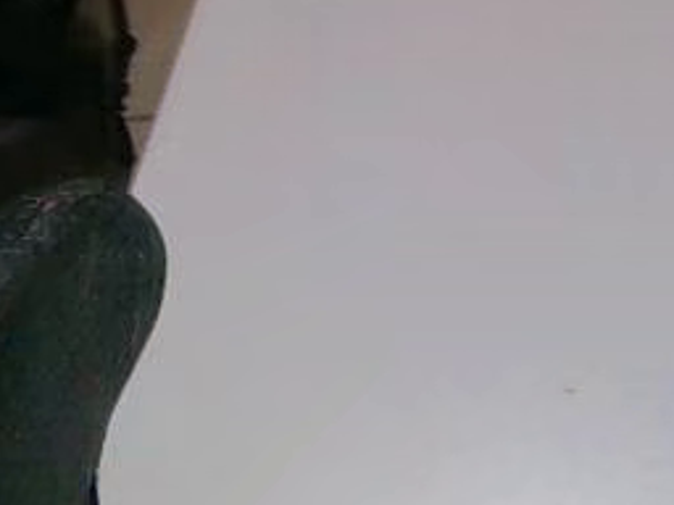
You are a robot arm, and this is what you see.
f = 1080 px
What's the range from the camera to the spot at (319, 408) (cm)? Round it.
30
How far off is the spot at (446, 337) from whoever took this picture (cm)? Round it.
32
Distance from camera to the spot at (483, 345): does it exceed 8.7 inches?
yep
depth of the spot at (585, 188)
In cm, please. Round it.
39
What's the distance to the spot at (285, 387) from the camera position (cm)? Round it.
31
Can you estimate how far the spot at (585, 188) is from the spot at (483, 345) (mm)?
99
